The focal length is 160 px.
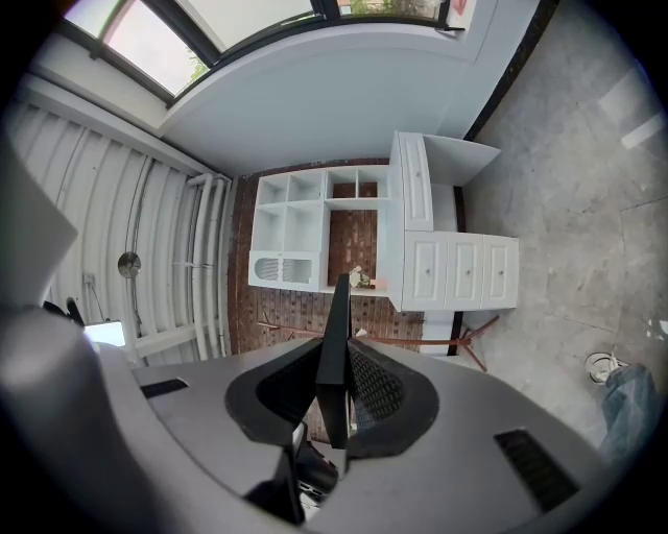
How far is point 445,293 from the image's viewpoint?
0.699m

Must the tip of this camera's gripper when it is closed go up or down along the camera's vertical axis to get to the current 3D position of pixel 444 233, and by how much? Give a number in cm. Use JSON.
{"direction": "up", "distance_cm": 20.9}

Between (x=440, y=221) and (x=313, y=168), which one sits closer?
(x=440, y=221)

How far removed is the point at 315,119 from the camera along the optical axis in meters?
0.956

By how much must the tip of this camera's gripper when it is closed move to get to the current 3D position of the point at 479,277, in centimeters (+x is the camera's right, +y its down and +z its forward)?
(76.0, 2.1, 55.4)

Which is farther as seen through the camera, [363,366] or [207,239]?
[207,239]

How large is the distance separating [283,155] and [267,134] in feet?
1.087

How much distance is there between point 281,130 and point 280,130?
1.0cm

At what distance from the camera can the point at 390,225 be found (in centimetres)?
110.3

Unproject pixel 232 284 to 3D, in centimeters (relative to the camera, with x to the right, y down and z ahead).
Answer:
(-128.0, 25.3, 175.3)

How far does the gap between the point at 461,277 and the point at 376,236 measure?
0.855 m

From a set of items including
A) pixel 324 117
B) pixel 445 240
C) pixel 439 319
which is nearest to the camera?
pixel 445 240

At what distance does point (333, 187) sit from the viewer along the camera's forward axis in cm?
142.7

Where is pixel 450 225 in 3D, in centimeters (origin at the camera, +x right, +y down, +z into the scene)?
(105.1, -34.9, 124.9)

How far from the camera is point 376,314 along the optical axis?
141.1cm

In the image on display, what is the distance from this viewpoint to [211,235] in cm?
147.1

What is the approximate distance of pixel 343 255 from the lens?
4.861 ft

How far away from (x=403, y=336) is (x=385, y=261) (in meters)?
0.742

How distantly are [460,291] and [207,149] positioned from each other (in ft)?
8.008

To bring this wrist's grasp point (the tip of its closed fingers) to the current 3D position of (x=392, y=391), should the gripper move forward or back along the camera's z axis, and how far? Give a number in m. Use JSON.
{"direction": "back", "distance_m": 0.052}

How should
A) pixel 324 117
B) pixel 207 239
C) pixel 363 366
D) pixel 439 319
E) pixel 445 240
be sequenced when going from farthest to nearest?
pixel 207 239
pixel 439 319
pixel 324 117
pixel 445 240
pixel 363 366

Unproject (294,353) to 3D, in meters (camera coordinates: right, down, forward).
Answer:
(-0.022, 0.049, 0.079)

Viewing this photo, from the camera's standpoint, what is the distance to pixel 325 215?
1257 mm

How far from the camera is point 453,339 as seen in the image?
46.98 inches

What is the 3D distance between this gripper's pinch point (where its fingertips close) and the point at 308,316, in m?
1.538

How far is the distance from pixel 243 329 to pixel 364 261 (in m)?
1.646

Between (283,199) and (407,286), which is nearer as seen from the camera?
(407,286)
